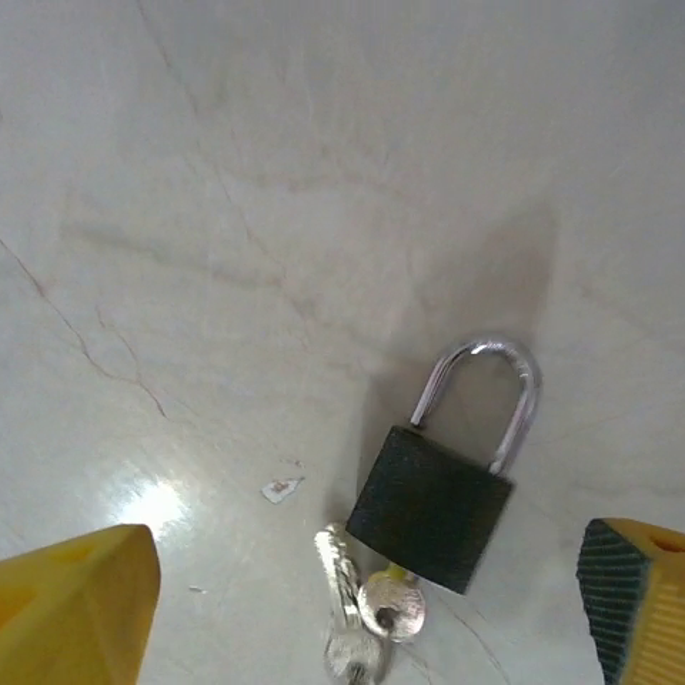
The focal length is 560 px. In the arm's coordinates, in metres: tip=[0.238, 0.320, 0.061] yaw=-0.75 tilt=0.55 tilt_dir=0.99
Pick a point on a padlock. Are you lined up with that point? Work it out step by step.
Padlock: pixel (430, 505)
Where the gripper would land: (387, 508)
Error right in the image ≈ 0.010 m
Error up in the image ≈ 0.001 m
Image right, in the arm's axes = (cos(yaw), sin(yaw)) = (cos(-0.75), sin(-0.75)) = (0.732, -0.682)
Image up, in the arm's axes = (-sin(yaw), cos(yaw)) = (0.682, 0.732)
Move = error right * image right + error up * image up = 0.010 * (0.732, -0.682) + 0.001 * (0.682, 0.732) = (0.008, -0.006) m
Target = tip + move = (0.238, 0.320) + (0.008, -0.006) = (0.246, 0.314) m
Distance to move = sqrt(0.008^2 + (-0.006)^2) = 0.010 m
Lined up (within 0.02 m)? 0.010 < 0.02, so yes
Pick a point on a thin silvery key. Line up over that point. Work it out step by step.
Thin silvery key: pixel (354, 655)
Where the gripper would land: (387, 508)
Error right in the image ≈ -0.010 m
Error up in the image ≈ -0.039 m
Image right, in the arm's axes = (cos(yaw), sin(yaw)) = (cos(-0.75), sin(-0.75)) = (0.732, -0.682)
Image up, in the arm's axes = (-sin(yaw), cos(yaw)) = (0.682, 0.732)
Move = error right * image right + error up * image up = -0.010 * (0.732, -0.682) + (-0.039) * (0.682, 0.732) = (-0.034, -0.022) m
Target = tip + move = (0.238, 0.320) + (-0.034, -0.022) = (0.204, 0.298) m
Distance to move = sqrt((-0.034)^2 + (-0.022)^2) = 0.040 m
Lined up to begin with (within 0.02 m)? 0.040 >= 0.02, so no
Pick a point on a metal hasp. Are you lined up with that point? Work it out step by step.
Metal hasp: pixel (497, 346)
Where the gripper would land: (387, 508)
Error right in the image ≈ 0.028 m
Error up in the image ≈ 0.038 m
Image right, in the arm's axes = (cos(yaw), sin(yaw)) = (cos(-0.75), sin(-0.75)) = (0.732, -0.682)
Image up, in the arm's axes = (-sin(yaw), cos(yaw)) = (0.682, 0.732)
Move = error right * image right + error up * image up = 0.028 * (0.732, -0.682) + 0.038 * (0.682, 0.732) = (0.046, 0.009) m
Target = tip + move = (0.238, 0.320) + (0.046, 0.009) = (0.284, 0.329) m
Distance to move = sqrt(0.046^2 + 0.009^2) = 0.047 m
Lined up (within 0.02 m)? 0.047 >= 0.02, so no
